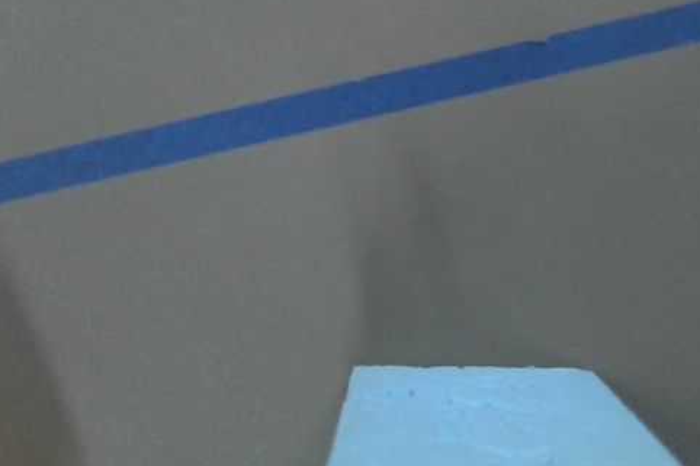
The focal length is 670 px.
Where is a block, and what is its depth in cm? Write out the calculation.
Pixel: (434, 427)
Endpoints: (337, 428), (646, 428)
Span in pixels = 646 - 337 = 309 px
Physical span ~ 5.8 cm
Depth = focal length * physical span / span in pixels = 670 * 5.8 / 309 = 12.6 cm
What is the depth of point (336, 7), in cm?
16.8
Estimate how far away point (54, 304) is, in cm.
16.5
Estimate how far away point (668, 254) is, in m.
0.17
